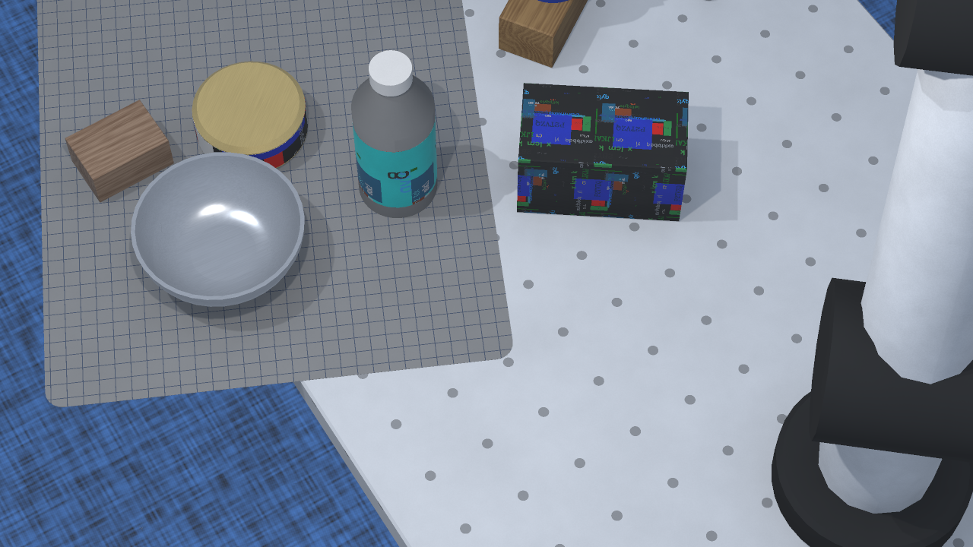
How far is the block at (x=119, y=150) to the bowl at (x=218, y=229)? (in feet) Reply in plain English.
Taking depth into account, the block at (x=119, y=150) and the bowl at (x=218, y=229) are 0.3 ft apart.
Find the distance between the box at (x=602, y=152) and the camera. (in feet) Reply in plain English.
The photo places the box at (x=602, y=152) at a depth of 4.9 ft.
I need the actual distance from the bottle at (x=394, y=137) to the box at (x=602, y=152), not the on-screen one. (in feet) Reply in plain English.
The bottle at (x=394, y=137) and the box at (x=602, y=152) are 0.5 ft apart.
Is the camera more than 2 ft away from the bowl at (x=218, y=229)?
yes
